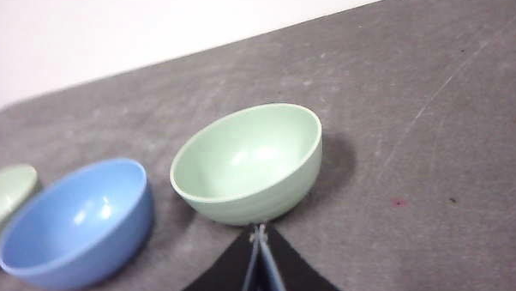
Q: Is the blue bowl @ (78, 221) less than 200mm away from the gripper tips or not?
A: nope
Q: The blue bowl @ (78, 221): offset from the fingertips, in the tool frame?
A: left: 184mm, then down: 131mm, then forward: 230mm
